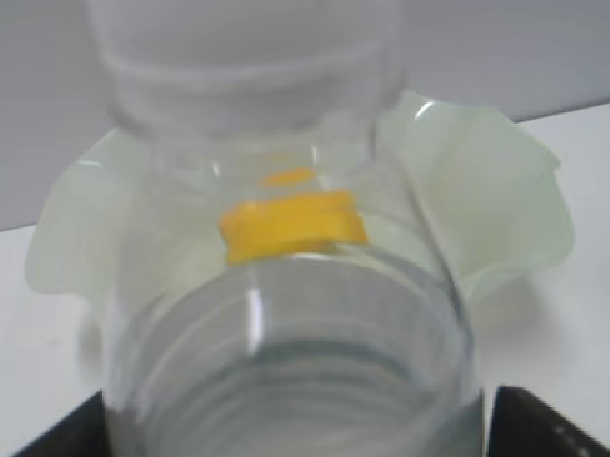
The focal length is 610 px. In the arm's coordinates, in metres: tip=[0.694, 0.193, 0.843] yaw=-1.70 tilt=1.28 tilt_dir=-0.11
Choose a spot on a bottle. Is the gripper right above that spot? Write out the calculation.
Bottle: at (259, 137)
Where the gripper would land: below the image
Gap right in the image ~ -0.027 m
Gap up in the image ~ 0.227 m
Image right, in the arm's axes = (cos(yaw), sin(yaw)) = (cos(-1.70), sin(-1.70)) = (-0.129, -0.992)
Image up, in the arm's axes = (-sin(yaw), cos(yaw)) = (0.992, -0.129)
Move = gap right * image right + gap up * image up = -0.027 * (-0.129, -0.992) + 0.227 * (0.992, -0.129) = (0.229, -0.002) m
Target = tip + move = (0.694, 0.193) + (0.229, -0.002) = (0.923, 0.191) m
Length of the move = sqrt(0.229**2 + (-0.002)**2) = 0.229 m
Lined up (within 0.02 m)? 0.229 >= 0.02, so no
